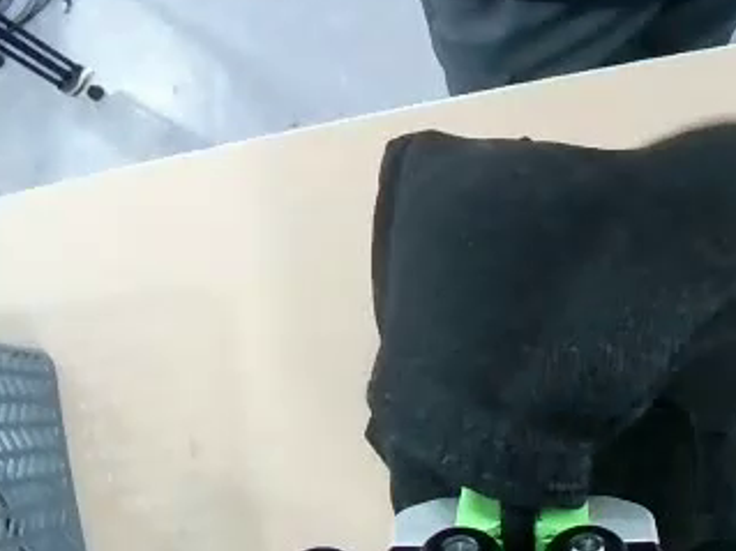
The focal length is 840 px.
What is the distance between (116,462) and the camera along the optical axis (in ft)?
1.769

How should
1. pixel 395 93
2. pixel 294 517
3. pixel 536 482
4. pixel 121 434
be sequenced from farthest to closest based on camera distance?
1. pixel 395 93
2. pixel 121 434
3. pixel 294 517
4. pixel 536 482

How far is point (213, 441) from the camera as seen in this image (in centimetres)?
52.2

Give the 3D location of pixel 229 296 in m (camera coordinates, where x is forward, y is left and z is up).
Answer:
(0.528, 0.089, -0.014)

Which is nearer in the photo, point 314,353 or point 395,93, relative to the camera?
point 314,353

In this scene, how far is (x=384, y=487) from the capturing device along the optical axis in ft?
1.610

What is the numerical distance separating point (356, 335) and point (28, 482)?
23.4cm

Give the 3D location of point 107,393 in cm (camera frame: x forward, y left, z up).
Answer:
(54.5, 17.8, -8.1)

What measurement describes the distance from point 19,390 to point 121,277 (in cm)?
10.4

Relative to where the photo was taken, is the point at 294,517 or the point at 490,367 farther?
the point at 294,517

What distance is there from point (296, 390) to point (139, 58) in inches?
49.29

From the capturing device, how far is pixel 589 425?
0.401ft

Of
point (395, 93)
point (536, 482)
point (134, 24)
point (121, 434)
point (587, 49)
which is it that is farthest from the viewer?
point (134, 24)

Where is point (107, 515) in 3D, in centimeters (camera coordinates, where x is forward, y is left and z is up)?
(53.8, 18.1, -16.4)

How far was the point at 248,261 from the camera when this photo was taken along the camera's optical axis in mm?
527

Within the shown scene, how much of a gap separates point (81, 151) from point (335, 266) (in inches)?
49.07

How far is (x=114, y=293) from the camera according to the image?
0.550 metres

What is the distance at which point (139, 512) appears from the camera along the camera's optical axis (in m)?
0.532

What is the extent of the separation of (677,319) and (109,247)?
0.486 m

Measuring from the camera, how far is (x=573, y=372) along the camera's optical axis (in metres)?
0.124

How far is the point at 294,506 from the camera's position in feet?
1.655

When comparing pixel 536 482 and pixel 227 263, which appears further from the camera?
pixel 227 263
